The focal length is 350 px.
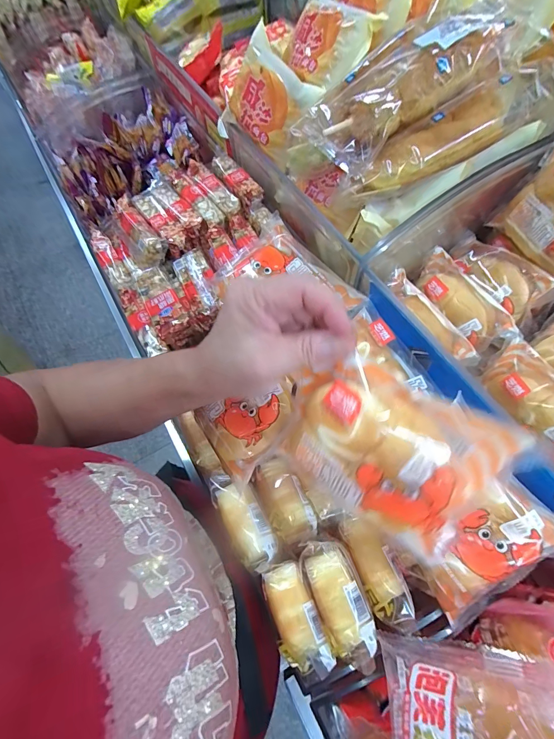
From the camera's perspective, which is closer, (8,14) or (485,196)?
(485,196)

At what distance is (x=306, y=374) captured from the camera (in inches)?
9.34

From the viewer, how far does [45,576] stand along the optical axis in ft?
0.541

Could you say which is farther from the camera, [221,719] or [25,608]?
[221,719]

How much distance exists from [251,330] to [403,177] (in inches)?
9.09

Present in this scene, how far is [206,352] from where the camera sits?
8.29 inches

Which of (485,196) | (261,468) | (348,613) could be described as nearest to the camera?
(348,613)

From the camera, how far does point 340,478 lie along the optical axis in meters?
0.217

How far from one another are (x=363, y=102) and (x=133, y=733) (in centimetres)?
44.3

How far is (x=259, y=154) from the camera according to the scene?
1.512 feet

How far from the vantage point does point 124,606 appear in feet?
0.594

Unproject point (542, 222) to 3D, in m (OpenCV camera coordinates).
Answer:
(0.265, -0.146, 0.354)

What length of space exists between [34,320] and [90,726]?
1.747 meters

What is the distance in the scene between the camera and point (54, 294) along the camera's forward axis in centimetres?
163.4

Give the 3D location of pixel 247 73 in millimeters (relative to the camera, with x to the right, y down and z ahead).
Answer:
(-32, -317, 388)

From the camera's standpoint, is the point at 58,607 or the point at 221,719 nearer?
the point at 58,607

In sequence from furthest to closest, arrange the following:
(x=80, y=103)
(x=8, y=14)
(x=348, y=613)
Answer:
(x=8, y=14) → (x=80, y=103) → (x=348, y=613)

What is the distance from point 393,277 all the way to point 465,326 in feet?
0.308

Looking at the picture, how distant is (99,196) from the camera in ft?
1.947

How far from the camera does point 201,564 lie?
0.228 meters

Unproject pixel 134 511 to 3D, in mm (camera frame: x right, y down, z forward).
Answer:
(-88, 88, 211)

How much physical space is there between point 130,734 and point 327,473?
15.8cm

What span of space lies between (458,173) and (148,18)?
625 millimetres
